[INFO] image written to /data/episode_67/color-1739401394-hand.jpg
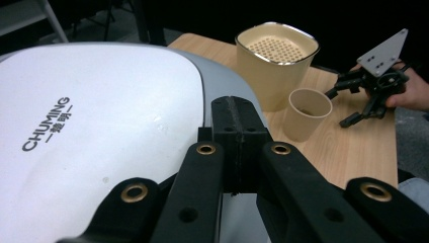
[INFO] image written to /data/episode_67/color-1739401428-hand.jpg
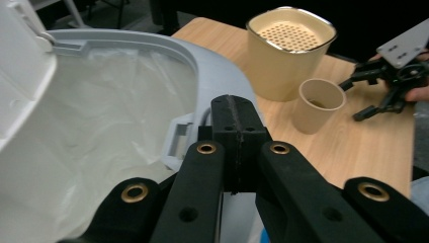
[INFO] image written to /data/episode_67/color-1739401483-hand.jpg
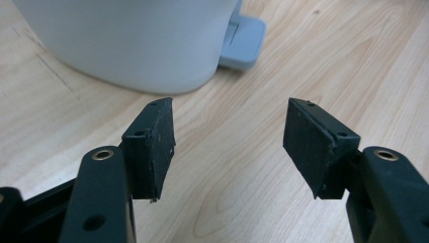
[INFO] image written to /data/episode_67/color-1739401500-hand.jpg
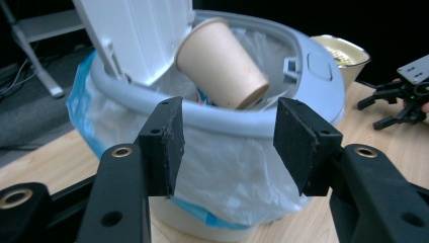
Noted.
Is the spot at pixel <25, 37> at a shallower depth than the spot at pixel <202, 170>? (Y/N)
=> N
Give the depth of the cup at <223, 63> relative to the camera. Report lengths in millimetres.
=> 205
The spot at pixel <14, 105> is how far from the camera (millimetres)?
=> 1448
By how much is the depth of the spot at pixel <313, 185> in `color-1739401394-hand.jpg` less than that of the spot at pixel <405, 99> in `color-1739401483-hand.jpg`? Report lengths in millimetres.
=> 174
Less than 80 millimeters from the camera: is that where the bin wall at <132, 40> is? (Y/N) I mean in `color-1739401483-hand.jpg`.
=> N
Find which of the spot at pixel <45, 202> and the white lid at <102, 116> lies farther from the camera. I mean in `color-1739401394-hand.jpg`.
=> white lid at <102, 116>
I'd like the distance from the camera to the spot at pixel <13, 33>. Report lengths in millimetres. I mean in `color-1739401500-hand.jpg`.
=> 1451
